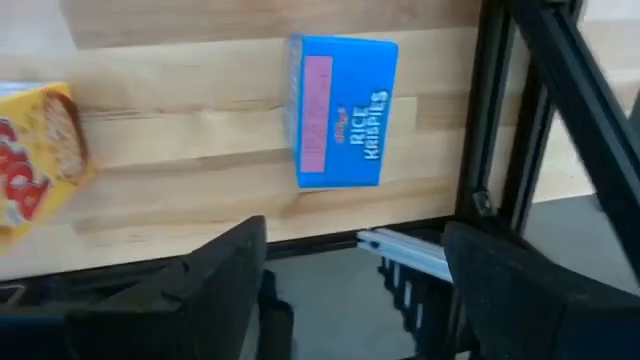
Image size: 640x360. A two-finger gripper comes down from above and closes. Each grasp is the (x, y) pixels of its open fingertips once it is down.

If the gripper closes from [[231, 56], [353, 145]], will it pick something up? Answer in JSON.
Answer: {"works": false, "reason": "finger_hits_object"}

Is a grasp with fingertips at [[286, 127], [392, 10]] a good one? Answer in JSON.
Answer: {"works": false, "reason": "finger_hits_object"}

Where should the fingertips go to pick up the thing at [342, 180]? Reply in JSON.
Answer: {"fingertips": [[265, 94], [397, 113]]}

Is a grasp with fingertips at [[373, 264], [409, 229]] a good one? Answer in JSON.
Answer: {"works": false, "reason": "slips"}

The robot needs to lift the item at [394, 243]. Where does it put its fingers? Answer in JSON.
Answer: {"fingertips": [[409, 273], [413, 231]]}

